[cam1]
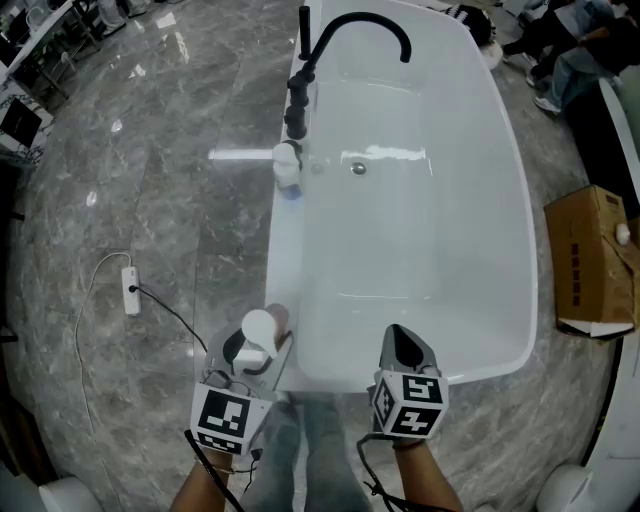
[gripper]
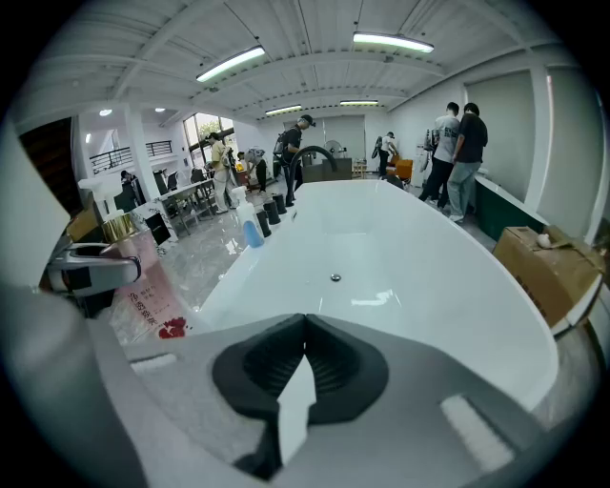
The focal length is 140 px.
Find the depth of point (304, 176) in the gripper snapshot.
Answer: 2335 millimetres
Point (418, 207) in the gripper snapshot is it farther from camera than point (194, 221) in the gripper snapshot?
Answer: no
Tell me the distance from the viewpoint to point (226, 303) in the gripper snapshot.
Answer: 256 millimetres
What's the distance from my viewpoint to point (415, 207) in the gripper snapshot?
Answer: 657 millimetres
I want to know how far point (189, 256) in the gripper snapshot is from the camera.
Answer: 1602 millimetres
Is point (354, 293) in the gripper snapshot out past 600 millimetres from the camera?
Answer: yes
